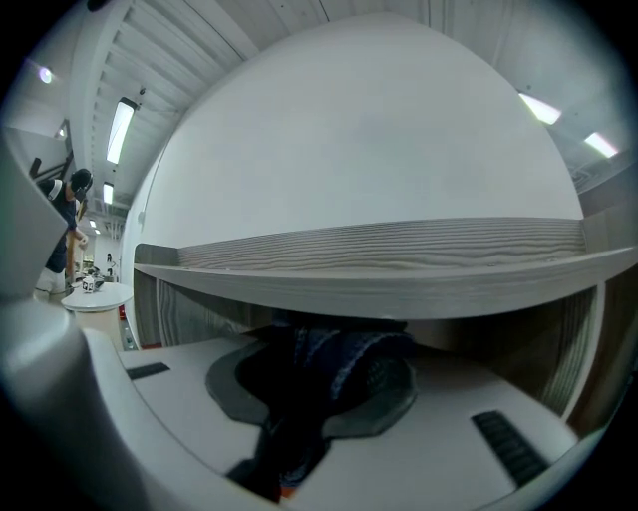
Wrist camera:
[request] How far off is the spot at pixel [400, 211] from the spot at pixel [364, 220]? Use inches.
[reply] 1.8
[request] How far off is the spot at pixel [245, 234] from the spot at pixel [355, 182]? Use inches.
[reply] 7.9
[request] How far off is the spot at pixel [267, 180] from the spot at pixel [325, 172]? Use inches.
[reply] 4.4
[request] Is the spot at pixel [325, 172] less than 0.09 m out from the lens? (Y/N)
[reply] N
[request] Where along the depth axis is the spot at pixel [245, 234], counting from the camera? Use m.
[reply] 0.254
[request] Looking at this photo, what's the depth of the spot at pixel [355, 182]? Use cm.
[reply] 19.0
